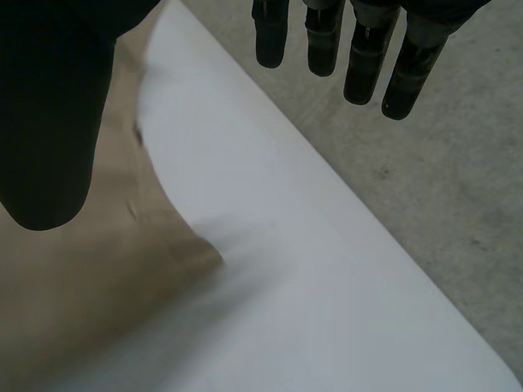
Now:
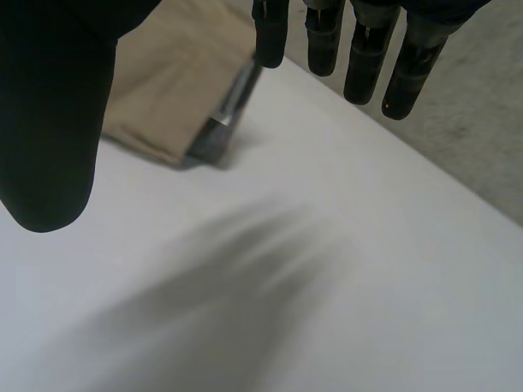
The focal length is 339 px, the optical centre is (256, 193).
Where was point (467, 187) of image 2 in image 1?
[383, 224]
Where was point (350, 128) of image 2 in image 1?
[287, 153]
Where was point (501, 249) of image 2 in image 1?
[397, 285]
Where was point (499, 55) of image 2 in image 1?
[424, 113]
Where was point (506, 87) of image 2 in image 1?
[425, 142]
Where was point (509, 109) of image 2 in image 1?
[425, 162]
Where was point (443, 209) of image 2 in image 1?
[356, 242]
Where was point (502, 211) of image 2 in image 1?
[407, 251]
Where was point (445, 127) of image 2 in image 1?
[372, 167]
